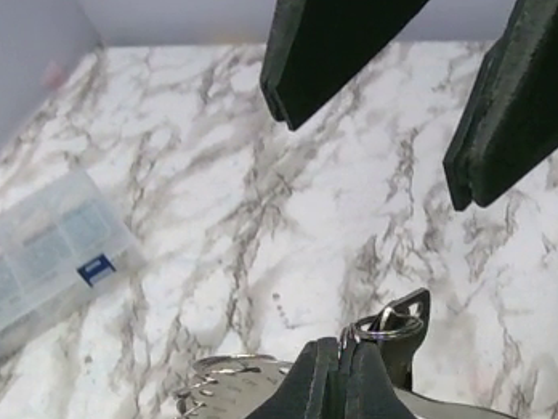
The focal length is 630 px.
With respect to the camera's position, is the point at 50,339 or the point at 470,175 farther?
the point at 50,339

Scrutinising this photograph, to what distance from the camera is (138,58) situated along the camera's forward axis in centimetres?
89.0

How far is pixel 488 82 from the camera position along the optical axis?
4.43 inches

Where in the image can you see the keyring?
(393, 318)

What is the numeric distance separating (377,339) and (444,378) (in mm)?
312

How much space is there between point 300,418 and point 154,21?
880mm

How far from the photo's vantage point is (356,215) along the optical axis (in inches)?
22.36

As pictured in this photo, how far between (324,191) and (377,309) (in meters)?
0.151

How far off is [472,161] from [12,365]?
1.789ft

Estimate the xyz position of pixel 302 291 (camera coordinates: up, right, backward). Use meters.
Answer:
(-0.069, 0.020, -0.526)

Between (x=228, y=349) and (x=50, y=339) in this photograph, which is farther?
(x=50, y=339)

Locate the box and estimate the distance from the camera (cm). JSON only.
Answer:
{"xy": [7, 264], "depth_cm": 60.7}

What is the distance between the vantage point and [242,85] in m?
0.772

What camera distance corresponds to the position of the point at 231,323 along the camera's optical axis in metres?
0.525

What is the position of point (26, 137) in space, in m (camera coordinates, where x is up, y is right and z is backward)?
(0.085, -0.304, -0.831)

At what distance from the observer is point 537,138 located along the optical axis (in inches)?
4.74

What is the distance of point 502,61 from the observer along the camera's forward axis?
0.111 m

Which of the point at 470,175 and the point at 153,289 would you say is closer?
the point at 470,175

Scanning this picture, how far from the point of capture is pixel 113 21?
93.9cm
